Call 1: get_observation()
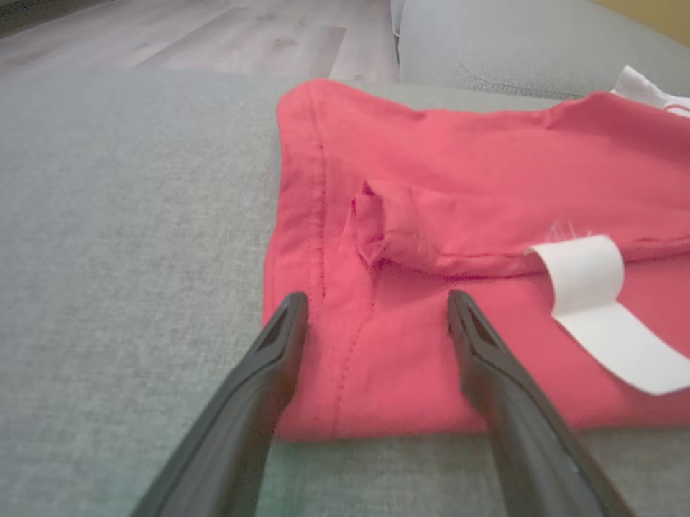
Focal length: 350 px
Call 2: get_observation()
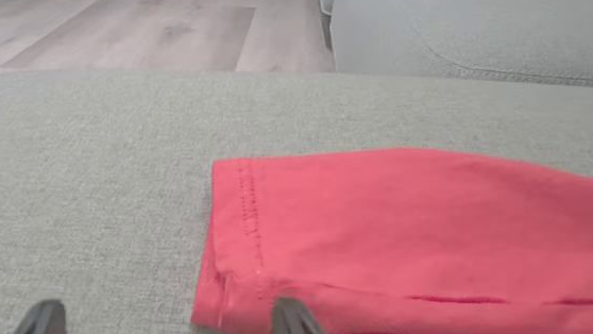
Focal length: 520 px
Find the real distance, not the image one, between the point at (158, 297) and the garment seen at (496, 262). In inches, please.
4.7 inches
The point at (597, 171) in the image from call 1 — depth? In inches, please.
6.7 inches
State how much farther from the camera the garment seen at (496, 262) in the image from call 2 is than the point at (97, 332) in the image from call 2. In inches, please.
1.3 inches
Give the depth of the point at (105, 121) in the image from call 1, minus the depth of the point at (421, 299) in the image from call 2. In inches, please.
1.6 inches
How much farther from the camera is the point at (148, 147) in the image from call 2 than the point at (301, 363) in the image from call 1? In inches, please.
7.3 inches
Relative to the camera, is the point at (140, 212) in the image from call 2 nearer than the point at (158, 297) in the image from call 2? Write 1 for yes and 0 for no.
0
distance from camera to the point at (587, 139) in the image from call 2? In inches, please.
12.8 inches
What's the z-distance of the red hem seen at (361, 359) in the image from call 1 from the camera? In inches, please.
3.9 inches
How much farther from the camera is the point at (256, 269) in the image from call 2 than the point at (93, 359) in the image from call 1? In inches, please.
2.8 inches
